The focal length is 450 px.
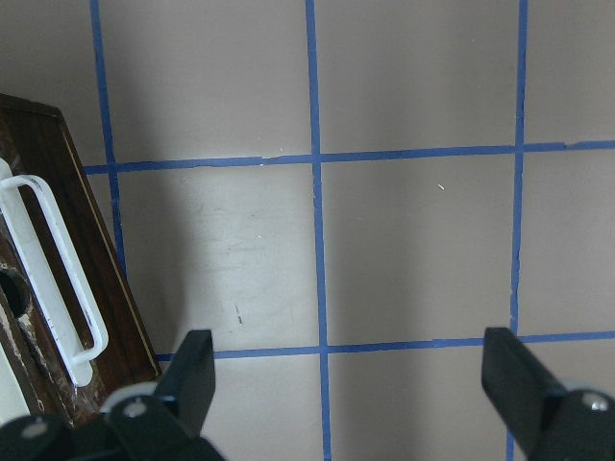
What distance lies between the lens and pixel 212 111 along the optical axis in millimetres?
509

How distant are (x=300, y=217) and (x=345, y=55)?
0.624ft

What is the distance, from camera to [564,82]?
1.675ft

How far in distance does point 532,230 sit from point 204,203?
1.287 ft

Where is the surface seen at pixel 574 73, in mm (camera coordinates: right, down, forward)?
(294, -177, 509)

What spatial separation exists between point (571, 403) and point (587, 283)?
53.0 centimetres

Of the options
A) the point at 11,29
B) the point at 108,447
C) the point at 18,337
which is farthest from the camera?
the point at 11,29

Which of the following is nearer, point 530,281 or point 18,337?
point 18,337

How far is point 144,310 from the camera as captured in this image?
54.6 cm

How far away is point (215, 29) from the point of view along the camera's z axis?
49.5cm

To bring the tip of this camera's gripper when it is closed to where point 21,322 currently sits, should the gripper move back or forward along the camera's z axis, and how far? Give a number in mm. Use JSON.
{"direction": "forward", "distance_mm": 181}

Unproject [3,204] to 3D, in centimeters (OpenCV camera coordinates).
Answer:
(-24.4, -1.9, 35.1)

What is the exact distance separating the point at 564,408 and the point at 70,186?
1.635ft

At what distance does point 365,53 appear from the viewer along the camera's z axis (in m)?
0.502

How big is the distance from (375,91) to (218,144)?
0.617 ft

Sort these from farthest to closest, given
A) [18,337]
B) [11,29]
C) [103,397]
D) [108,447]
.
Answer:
[11,29], [103,397], [18,337], [108,447]

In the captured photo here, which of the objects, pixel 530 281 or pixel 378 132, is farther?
pixel 530 281

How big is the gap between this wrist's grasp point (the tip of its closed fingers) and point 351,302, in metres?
0.394

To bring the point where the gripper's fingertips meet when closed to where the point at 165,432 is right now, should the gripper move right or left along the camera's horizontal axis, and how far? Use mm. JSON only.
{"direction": "left", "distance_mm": 42}

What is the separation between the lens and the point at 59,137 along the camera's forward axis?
0.485 meters

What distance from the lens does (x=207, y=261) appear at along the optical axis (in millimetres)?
538

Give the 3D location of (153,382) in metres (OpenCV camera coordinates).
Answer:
(-0.188, 0.179, 0.520)

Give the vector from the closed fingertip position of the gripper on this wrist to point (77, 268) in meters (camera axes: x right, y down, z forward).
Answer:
(-0.208, -0.006, 0.211)

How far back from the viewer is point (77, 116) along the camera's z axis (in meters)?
0.506

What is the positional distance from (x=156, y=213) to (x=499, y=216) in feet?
1.330

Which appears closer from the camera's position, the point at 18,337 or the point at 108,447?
the point at 108,447

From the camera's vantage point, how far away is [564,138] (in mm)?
521
